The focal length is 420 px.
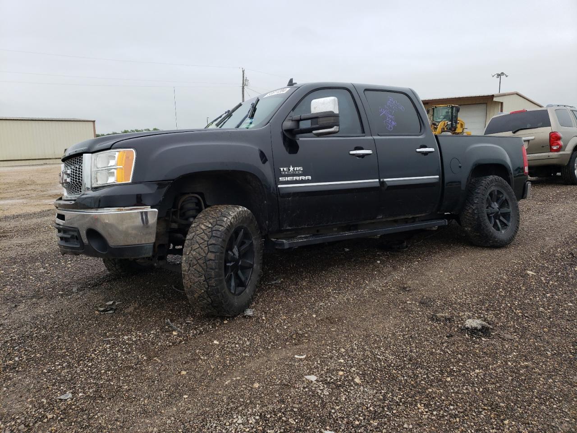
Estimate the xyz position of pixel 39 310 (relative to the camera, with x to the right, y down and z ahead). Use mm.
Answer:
(-2033, 771, 3447)

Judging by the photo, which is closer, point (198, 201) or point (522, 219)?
point (198, 201)

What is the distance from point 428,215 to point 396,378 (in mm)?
2733

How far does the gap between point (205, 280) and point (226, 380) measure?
752 millimetres

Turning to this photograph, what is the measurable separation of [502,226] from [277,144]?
315cm

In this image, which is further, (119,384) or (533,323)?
(533,323)

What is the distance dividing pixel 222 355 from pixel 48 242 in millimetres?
4352

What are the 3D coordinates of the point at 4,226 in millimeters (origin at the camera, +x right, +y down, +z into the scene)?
(-4835, 165, 7184)

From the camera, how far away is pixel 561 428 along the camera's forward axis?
192 centimetres

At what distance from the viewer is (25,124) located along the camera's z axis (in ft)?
109

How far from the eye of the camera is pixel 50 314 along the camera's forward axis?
336cm

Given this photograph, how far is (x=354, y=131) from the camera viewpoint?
4.03 meters

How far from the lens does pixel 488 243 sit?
4.82 meters

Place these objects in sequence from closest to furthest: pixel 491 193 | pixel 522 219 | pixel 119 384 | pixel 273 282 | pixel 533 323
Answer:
pixel 119 384 → pixel 533 323 → pixel 273 282 → pixel 491 193 → pixel 522 219

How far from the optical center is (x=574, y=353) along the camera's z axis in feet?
8.45

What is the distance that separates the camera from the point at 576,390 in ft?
7.21

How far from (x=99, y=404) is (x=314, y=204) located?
2.21 m

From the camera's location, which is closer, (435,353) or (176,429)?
(176,429)

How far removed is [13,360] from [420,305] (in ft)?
9.43

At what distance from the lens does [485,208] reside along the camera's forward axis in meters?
4.79

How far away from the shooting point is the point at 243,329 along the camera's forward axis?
9.87ft

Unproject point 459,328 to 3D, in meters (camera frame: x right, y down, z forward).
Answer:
(1.19, 0.78, 2.95)

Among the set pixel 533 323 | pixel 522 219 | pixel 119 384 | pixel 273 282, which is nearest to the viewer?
pixel 119 384
